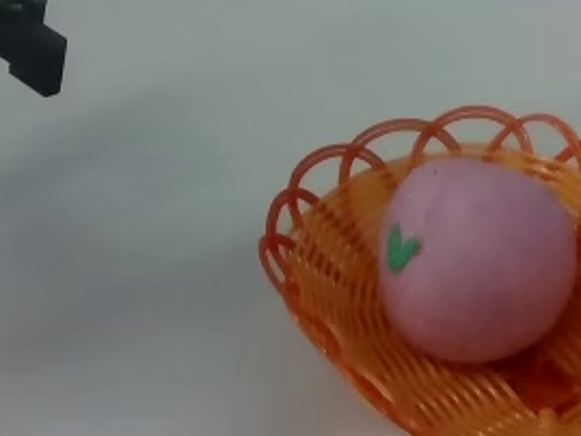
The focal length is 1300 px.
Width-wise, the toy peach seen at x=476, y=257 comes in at 6.0 centimetres.
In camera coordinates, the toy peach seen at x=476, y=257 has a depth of 39.8 centimetres.
